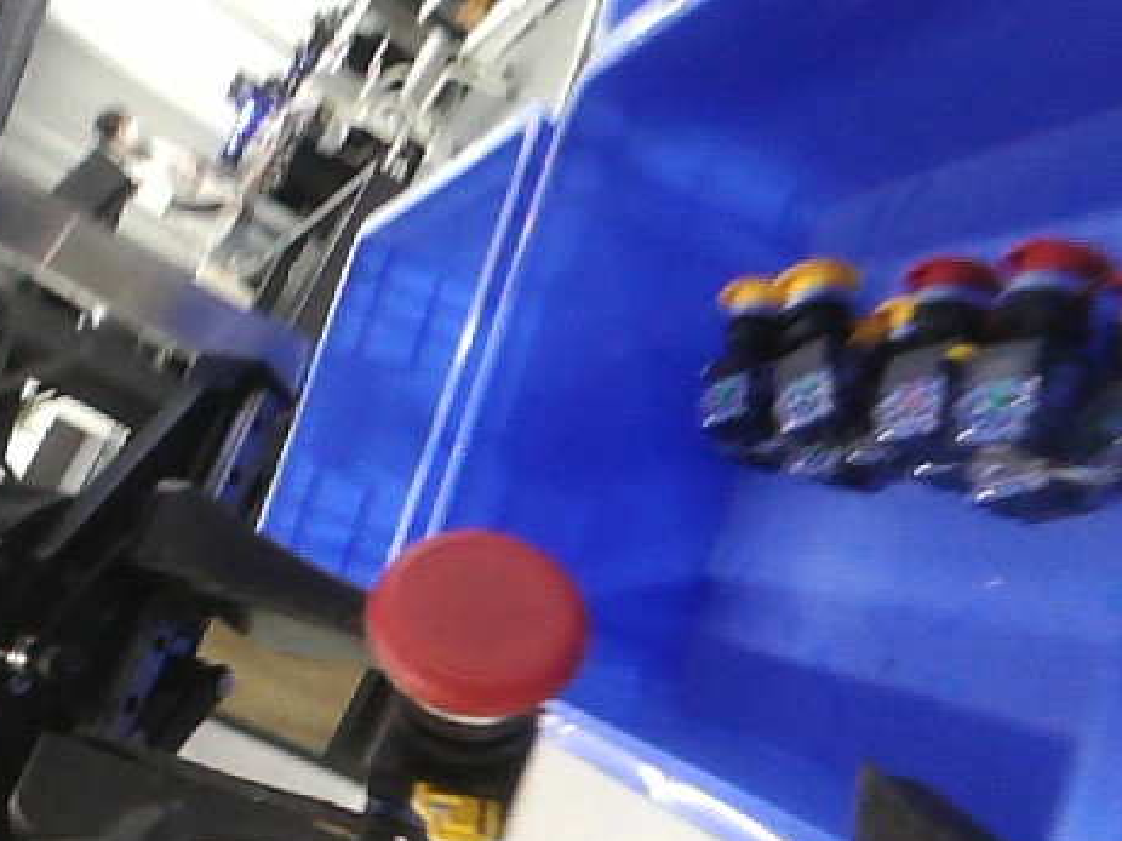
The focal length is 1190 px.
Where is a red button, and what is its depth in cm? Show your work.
Location: (476, 619)
Endpoints: (367, 624), (587, 624)
Span in pixels = 587 - 367 = 220 px
Actual span ≈ 3.8 cm
Distance = focal length · actual span / span in pixels = 1190 · 3.8 / 220 = 20.6 cm
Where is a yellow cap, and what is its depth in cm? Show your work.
Location: (810, 277)
Endpoints: (776, 285), (860, 272)
Span in pixels = √((860 - 776)² + (285 - 272)²) = 85 px
Actual span ≈ 3.7 cm
Distance = focal length · actual span / span in pixels = 1190 · 3.7 / 85 = 51.8 cm
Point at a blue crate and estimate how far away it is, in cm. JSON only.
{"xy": [396, 362], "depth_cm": 105.3}
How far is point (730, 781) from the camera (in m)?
0.32
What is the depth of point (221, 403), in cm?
29.2
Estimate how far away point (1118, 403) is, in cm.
41.0
